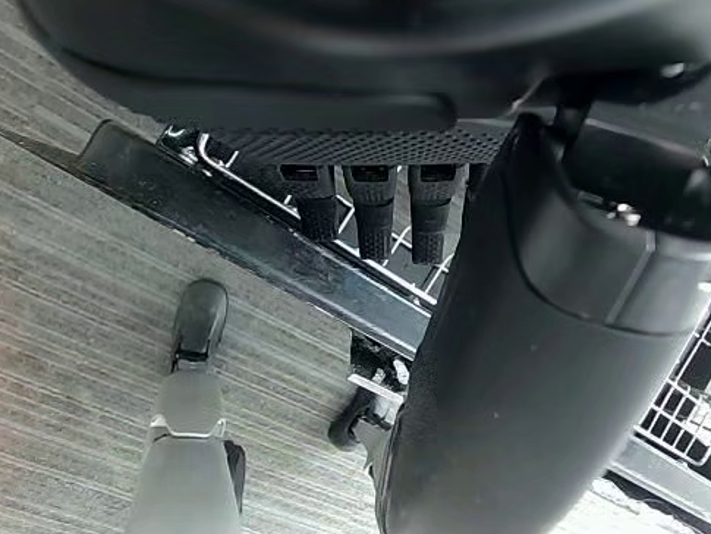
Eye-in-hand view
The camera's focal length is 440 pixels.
Between the spot at (584, 420) and the spot at (233, 282), how much farther out is the latter in m?
0.716 meters

distance from camera to the spot at (497, 383) in m?
0.068 meters

Guess how far the spot at (424, 201) is from the lens. Answer in m.
0.156 meters

What distance is the spot at (85, 445) from the camera at in m?
0.781 meters

Does the camera see the spot at (153, 260) from a shorter distance than the spot at (389, 66)? Answer yes or no.
No

Measure the spot at (424, 201) to the spot at (153, 260), straight line. Answer in m.
0.681 meters

